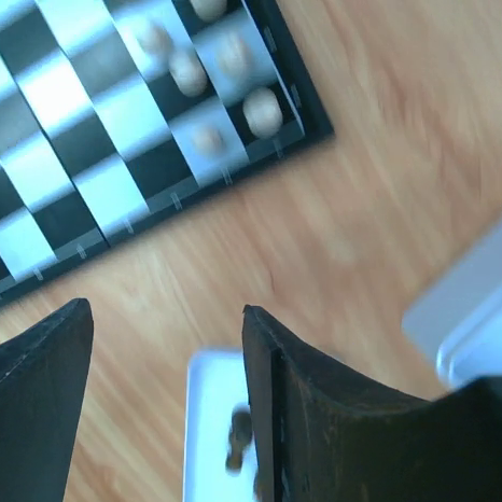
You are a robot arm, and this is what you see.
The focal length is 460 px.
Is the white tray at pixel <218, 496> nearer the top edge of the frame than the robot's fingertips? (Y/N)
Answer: N
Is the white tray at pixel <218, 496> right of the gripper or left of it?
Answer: right
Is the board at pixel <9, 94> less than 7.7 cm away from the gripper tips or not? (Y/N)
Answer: N
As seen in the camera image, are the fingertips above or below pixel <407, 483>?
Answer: above
